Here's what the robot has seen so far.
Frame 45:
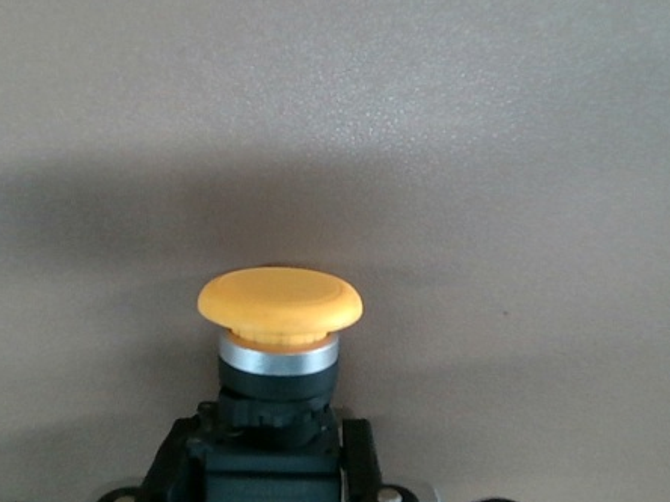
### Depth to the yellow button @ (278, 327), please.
0.136 m

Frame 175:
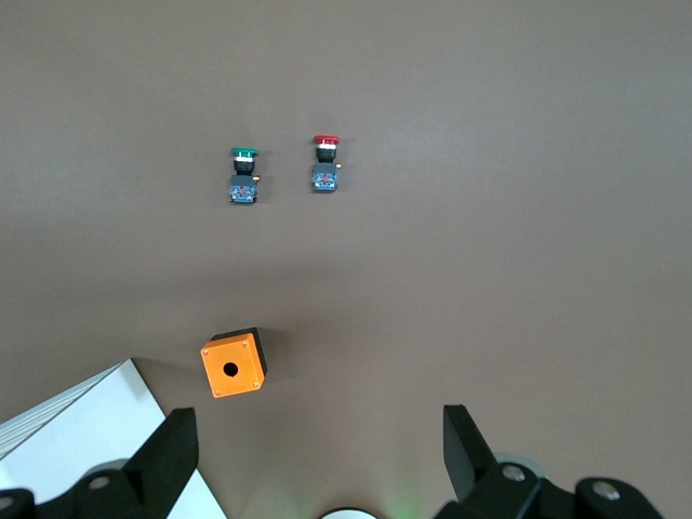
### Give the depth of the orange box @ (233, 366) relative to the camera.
0.625 m

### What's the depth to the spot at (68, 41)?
0.597 m

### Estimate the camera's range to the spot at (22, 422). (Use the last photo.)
0.578 m

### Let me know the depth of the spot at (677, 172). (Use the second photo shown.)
0.628 m

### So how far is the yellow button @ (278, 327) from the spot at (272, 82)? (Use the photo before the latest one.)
0.064 m

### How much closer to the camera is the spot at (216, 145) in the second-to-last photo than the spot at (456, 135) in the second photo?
0.467 m

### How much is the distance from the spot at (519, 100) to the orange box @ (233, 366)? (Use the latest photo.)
0.580 m

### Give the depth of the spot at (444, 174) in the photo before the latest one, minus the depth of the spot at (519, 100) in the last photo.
-0.453 m

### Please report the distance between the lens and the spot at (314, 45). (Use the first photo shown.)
0.151 m

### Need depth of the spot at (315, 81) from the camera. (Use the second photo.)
0.607 m

